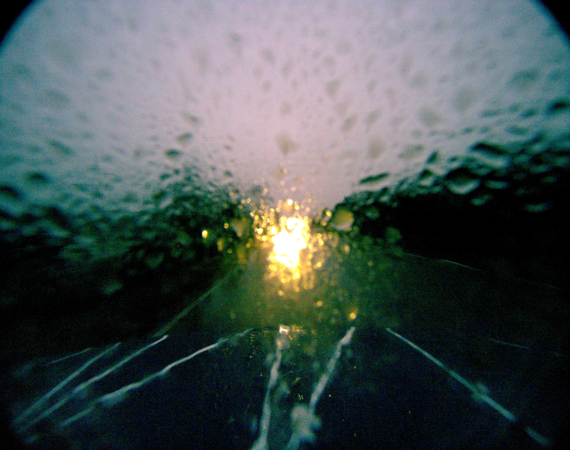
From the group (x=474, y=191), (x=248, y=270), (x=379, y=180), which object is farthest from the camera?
(x=379, y=180)

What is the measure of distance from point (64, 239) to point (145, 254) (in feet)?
61.6

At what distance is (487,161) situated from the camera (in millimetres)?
11855

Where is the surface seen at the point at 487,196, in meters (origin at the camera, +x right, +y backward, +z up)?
(11.07, -11.00, 1.67)

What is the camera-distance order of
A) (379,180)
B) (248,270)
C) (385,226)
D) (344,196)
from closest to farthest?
(248,270), (385,226), (379,180), (344,196)

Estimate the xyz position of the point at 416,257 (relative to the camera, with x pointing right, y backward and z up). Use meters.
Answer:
(6.05, -9.31, -1.40)

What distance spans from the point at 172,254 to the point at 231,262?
4543 millimetres

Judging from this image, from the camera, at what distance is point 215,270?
7.60 meters

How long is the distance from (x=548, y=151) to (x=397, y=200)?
43.7 ft

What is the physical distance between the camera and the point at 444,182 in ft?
47.4

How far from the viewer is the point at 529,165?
29.9ft

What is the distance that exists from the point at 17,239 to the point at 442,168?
33.3 metres

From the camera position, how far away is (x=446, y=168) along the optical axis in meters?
16.6

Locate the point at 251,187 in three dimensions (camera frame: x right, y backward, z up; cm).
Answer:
(-1049, -6116, 1198)

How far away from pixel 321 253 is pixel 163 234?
43084 mm

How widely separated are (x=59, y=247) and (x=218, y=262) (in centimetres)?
2134

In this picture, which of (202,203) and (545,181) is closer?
(545,181)

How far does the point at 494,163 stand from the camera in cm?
1099

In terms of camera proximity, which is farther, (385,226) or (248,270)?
(385,226)

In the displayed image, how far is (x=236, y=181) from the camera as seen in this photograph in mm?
26448

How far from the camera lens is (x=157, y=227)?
4581cm

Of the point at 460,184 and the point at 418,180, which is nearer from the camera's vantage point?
the point at 460,184

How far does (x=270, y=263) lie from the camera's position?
8914 mm
